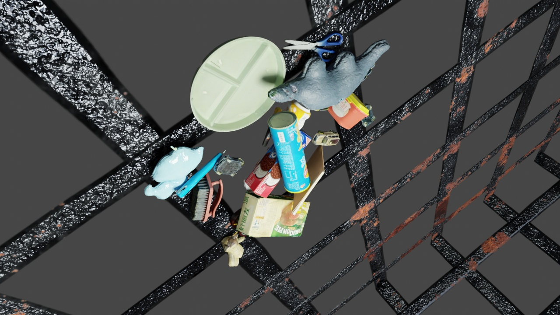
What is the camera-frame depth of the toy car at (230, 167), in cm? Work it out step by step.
Edge pixels: (214, 165), (243, 165)
Physical span across the line of sight ~ 7.2 cm
Apparent span = 243 - 214 = 29 px
Focal length ~ 400 px
Depth = focal length * physical span / apparent span = 400 * 7.2 / 29 = 99.3 cm
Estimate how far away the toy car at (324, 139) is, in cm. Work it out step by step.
Edge pixels: (312, 138), (339, 138)
Physical span across the line of sight ~ 8.0 cm
Apparent span = 339 - 312 = 27 px
Depth = focal length * physical span / apparent span = 400 * 8.0 / 27 = 118.5 cm
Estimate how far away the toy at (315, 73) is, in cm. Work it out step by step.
Edge pixels: (268, 95), (389, 46)
Physical span across the line of sight ~ 31.5 cm
Apparent span = sqrt((389 - 268)**2 + (95 - 46)**2) = 131 px
Depth = focal length * physical span / apparent span = 400 * 31.5 / 131 = 96.2 cm
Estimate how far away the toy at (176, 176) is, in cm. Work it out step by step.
Edge pixels: (200, 146), (160, 199)
Physical span across the line of sight ~ 14.9 cm
Apparent span = sqrt((200 - 160)**2 + (199 - 146)**2) = 66 px
Depth = focal length * physical span / apparent span = 400 * 14.9 / 66 = 90.3 cm
